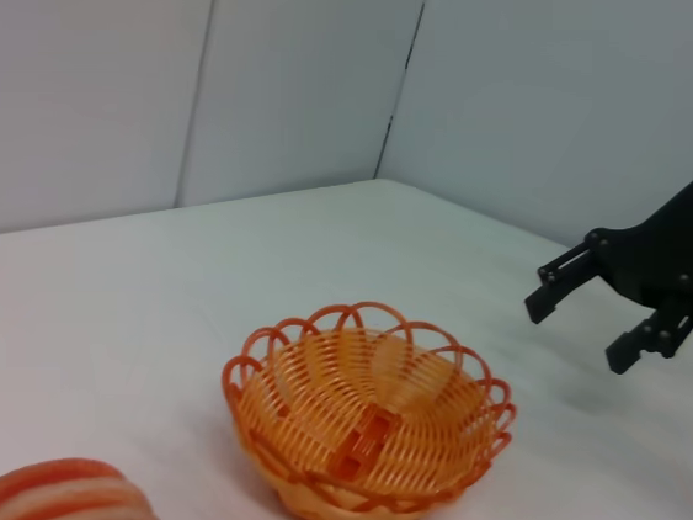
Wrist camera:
- Work out how far the surface at [86, 316] is from the camera's viewpoint. (Unit: millimetres) Reply in plain English.
- About 441 millimeters.
- Which has the lower depth value, the surface at [182, 397] or the surface at [569, 118]? Reply in plain English.
- The surface at [182, 397] is nearer.
- Where along the depth axis is the surface at [655, 381], counting from the camera? (Unit: millimetres) Reply in plain English.
- About 572 millimeters.
- If you measured from the camera, would the surface at [107, 136] or the surface at [521, 513] be closer? Reply in plain English.
- The surface at [521, 513] is in front.
- If I'm looking through this camera, how far away is the surface at [614, 489]? (Unit: millimetres) Reply in plain English.
- Its depth is about 415 millimeters.
- distance the surface at [86, 316] and the surface at [107, 136]
(Unit: millimetres) Reply in plain English.
- Roughly 165 millimeters.
- For the log: distance between the surface at [614, 489] and the surface at [521, 513]? (Unit: millimetres) Reply in plain English.
- ~75 millimeters
